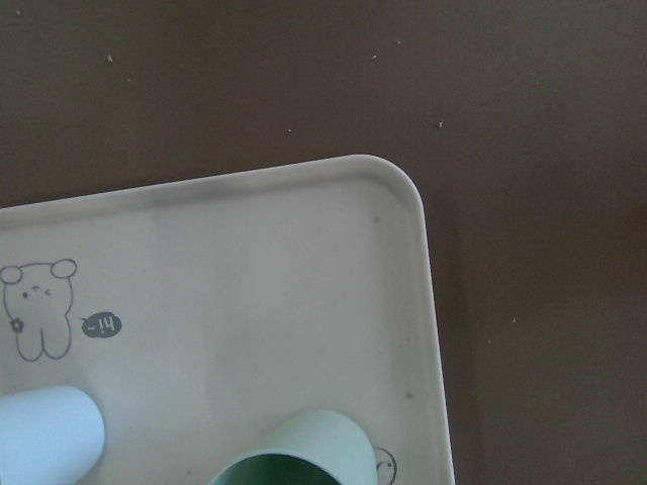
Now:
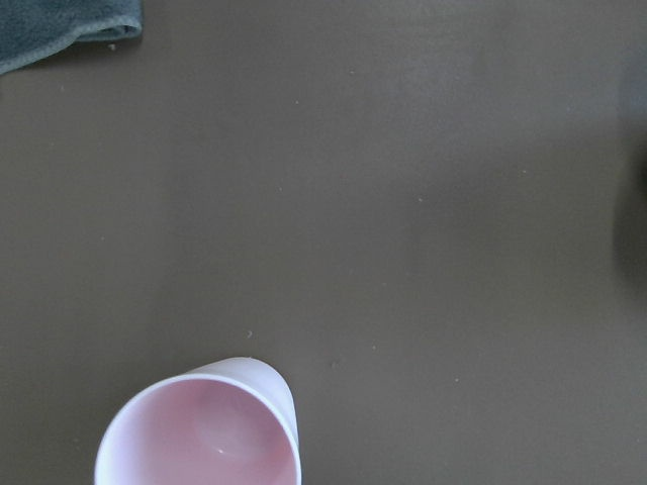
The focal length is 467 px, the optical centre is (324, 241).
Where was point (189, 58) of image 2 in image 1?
out of view
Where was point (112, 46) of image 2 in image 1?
out of view
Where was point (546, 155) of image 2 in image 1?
out of view
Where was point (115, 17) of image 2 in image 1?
out of view
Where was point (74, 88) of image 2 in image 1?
out of view
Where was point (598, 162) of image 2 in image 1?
out of view
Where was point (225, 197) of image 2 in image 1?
out of view
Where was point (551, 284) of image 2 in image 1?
out of view
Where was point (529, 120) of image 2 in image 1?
out of view
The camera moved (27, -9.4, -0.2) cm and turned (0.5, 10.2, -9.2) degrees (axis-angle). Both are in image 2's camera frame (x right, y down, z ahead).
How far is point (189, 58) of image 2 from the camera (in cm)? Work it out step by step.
In image 1: out of view, so can't triangulate
Estimated depth ≈ 26.5 cm
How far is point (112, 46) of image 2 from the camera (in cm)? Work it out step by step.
In image 1: out of view, so can't triangulate
Estimated depth ≈ 26.6 cm
